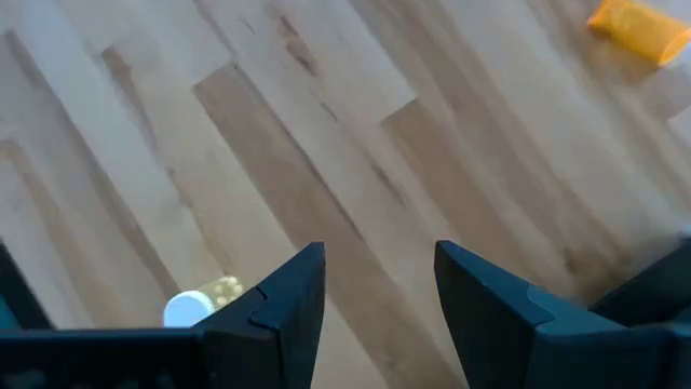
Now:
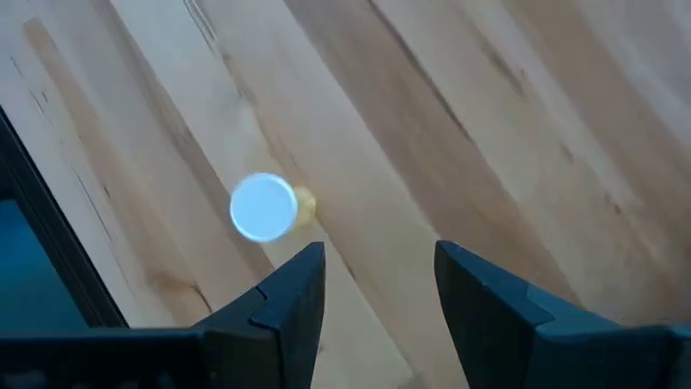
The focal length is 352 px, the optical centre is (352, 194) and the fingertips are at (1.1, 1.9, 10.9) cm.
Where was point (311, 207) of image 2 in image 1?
[238, 291]
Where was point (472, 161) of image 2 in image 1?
[364, 255]
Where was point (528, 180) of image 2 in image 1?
[408, 266]
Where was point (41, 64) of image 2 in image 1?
[19, 175]
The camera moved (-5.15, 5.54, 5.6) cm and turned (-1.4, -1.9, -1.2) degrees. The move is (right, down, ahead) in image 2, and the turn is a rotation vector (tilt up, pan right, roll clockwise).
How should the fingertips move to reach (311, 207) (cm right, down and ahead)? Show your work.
Same point in image 1: (238, 291)
Lens distortion: small
With the camera's turn undone = (238, 291) rotated by (1.4, 1.9, 1.2) degrees = (250, 279)
Parallax in y = 279 - 207 = 72 px
Pixels from centre = 279 - 194 = 85 px
Depth = (focal length * move down - pixels from centre * move ahead) / parallax = (352 * 5.54 - 85 * 5.6) / 72 = (1950.08 - 476) / 72 = 1474.08 / 72 = 20.5 cm
Right of the camera = (x - centre x) * depth / focal length = (311 - 352) * 20.5 / 352 = -2.4 cm
Down from the camera = (y - centre y) * depth / focal length = (207 - 194) * 20.5 / 352 = 0.8 cm
Offset = (right, down, depth) - fingertips = (-2.4, 0.8, 20.5) - (1.1, 1.9, 10.9) = (-3.5, -1.1, 9.6) cm
Would the fingertips close on that exact spot? no
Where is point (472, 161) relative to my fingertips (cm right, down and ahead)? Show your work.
Same point in image 1: (364, 255)
Lens distortion: small
With the camera's turn undone = (364, 255) rotated by (1.4, 1.9, 1.2) degrees = (374, 247)
Parallax in x = 374 - 472 = -98 px
Pixels from centre = 374 - 352 = 22 px
Depth = (focal length * move right - pixels from centre * move ahead) / parallax = (352 * (-5.15) - 22 * 5.6) / (-98) = (-1812.8 - 123.2) / (-98) = -1936 / (-98) = 19.8 cm
Right of the camera = (x - centre x) * depth / focal length = (472 - 352) * 19.8 / 352 = 6.8 cm
Down from the camera = (y - centre y) * depth / focal length = (161 - 194) * 19.8 / 352 = -1.9 cm
Offset = (right, down, depth) - fingertips = (6.8, -1.9, 19.8) - (1.1, 1.9, 10.9) = (5.7, -3.8, 8.9) cm
Would the fingertips close on that exact spot? no
